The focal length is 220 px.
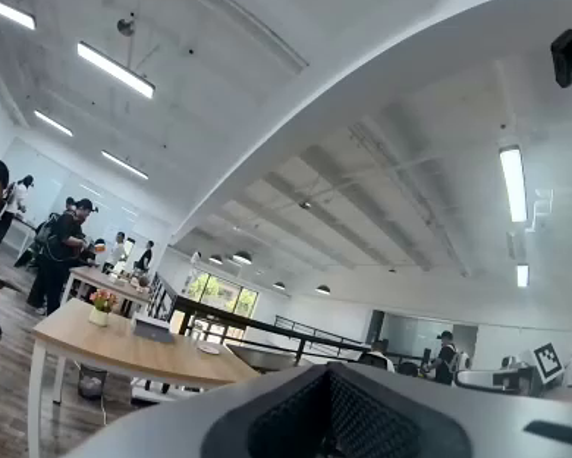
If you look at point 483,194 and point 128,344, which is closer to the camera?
point 128,344

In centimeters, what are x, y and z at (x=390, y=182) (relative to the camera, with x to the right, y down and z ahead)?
(169.3, -79.1, 334.4)

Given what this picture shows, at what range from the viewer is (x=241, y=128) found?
359.7 cm

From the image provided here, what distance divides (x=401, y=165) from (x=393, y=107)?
0.68 meters

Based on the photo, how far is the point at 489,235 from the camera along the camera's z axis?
300.1 cm

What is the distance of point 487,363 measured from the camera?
10.485 feet

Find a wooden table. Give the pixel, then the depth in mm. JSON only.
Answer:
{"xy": [141, 350], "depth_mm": 937}

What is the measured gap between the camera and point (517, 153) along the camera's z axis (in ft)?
3.90

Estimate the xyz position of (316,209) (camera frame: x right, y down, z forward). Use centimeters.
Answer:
(70.9, -48.0, 524.5)

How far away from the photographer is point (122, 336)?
99.0 cm

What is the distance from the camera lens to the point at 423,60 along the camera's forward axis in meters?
0.64

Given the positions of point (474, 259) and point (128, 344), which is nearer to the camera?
point (128, 344)

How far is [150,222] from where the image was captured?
233.96 inches

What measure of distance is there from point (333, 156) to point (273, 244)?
477.2 cm

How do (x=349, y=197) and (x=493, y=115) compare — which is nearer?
(x=493, y=115)

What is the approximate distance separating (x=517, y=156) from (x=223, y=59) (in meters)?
3.29

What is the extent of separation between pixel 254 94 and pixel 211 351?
304.1 cm

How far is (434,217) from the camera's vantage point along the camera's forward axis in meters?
3.12
